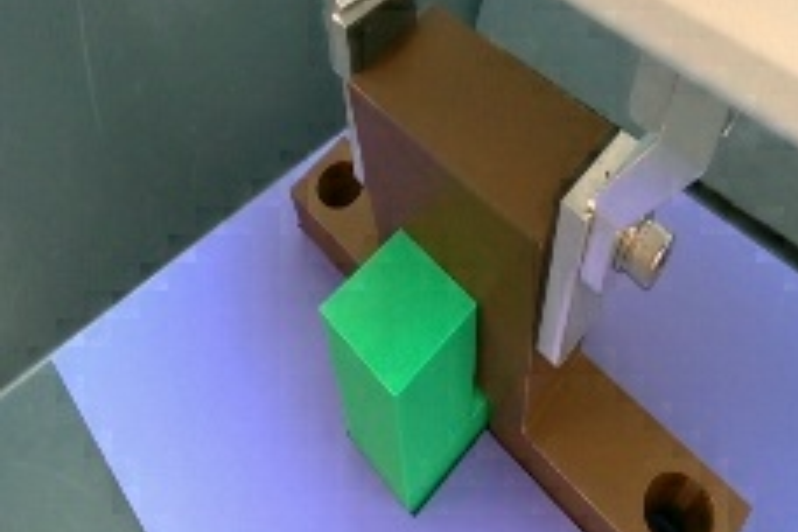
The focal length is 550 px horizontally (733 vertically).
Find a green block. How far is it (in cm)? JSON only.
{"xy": [400, 348], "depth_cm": 14.0}
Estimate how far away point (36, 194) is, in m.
0.246
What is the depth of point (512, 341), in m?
0.141
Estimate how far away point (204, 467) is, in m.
0.182
